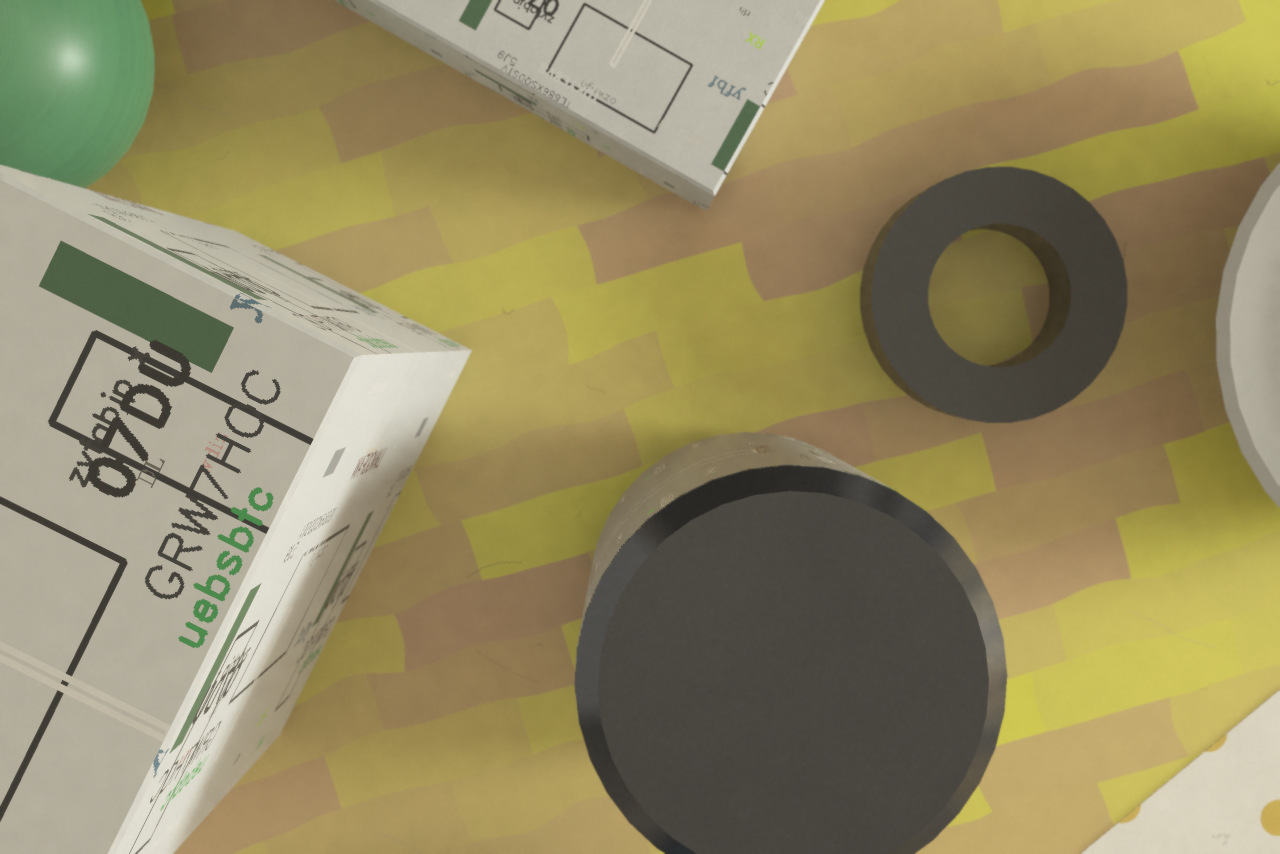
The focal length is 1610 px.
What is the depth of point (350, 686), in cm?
38.2
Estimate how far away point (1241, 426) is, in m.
0.345
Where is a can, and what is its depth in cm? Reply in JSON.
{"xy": [784, 657], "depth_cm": 27.1}
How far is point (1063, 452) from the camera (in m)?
0.380
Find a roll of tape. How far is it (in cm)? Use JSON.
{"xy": [1068, 270], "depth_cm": 35.9}
